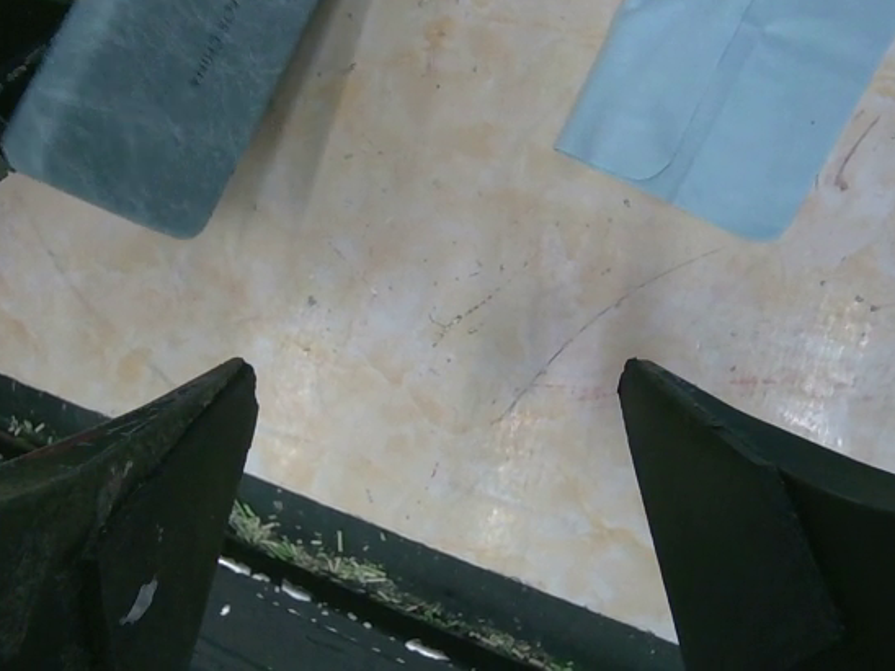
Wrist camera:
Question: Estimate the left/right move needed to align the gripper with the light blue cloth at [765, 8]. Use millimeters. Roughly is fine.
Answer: 114 to the right

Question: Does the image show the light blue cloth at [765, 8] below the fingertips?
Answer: no

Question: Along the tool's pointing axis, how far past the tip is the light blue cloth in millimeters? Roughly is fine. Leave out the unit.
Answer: 141

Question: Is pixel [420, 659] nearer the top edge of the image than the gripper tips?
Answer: no

